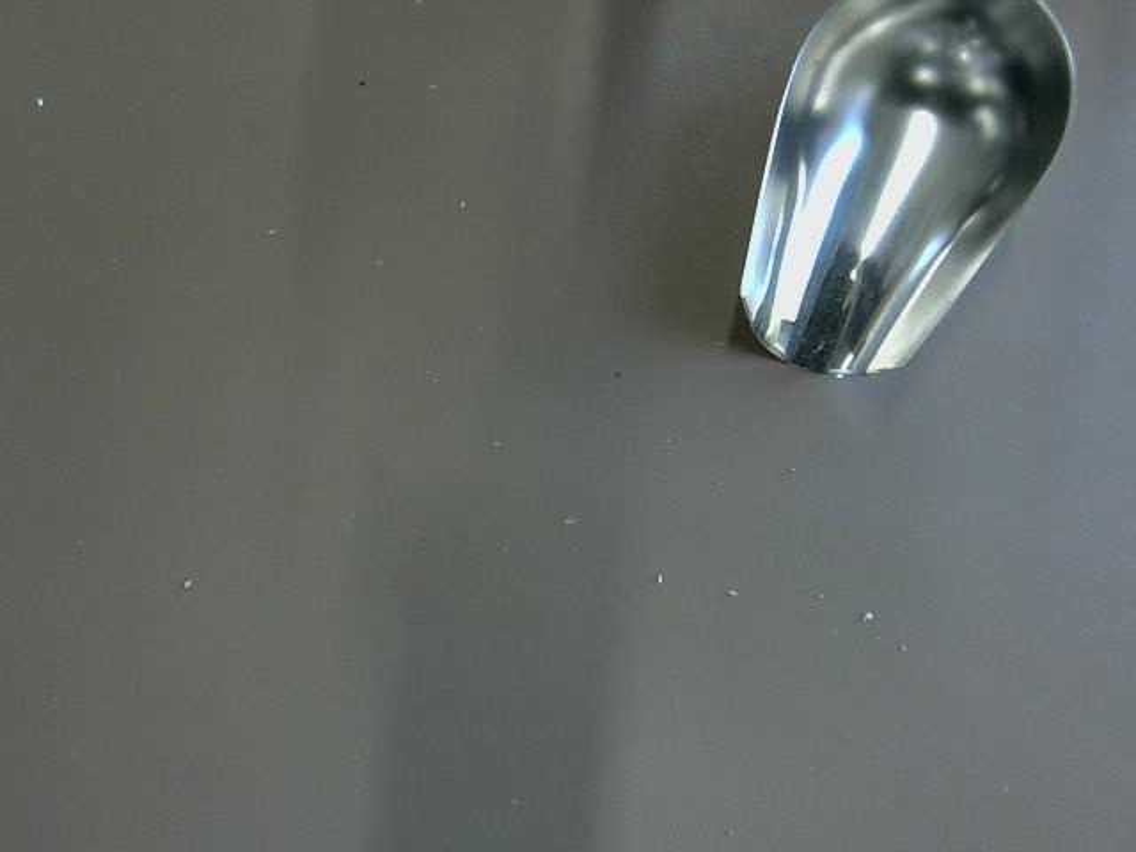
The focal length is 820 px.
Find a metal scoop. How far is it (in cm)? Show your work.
Location: (920, 125)
Edges: (770, 149), (1019, 207)
Size in pixels = sqrt((1019 - 770)^2 + (207 - 149)^2) = 256 px
Physical size ≈ 9.2 cm
Depth = focal length * physical size / size in pixels = 820 * 9.2 / 256 = 29.5 cm
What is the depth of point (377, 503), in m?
0.340
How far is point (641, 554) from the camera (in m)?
0.329
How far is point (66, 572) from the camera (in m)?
0.351
